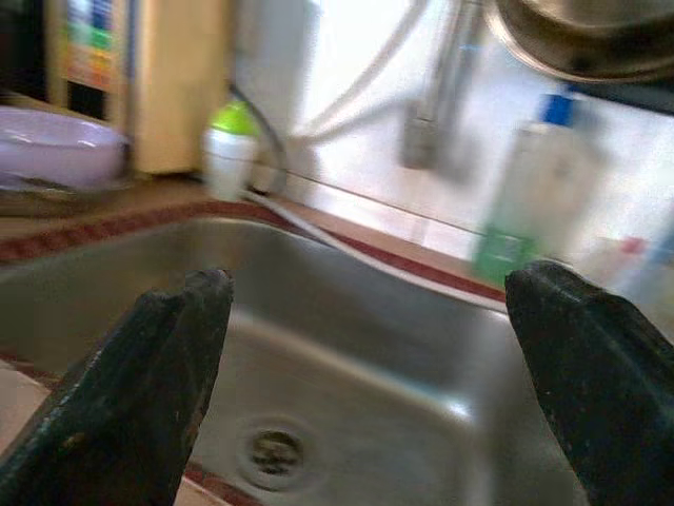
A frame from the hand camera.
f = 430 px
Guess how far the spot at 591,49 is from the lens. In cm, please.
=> About 37.9 cm.
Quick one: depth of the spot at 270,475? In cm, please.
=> The camera is 36.0 cm from the spot at 270,475.
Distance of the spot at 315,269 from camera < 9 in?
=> No.
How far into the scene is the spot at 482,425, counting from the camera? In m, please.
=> I'd estimate 0.416 m.
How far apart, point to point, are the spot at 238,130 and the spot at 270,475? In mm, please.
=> 350 mm or so.
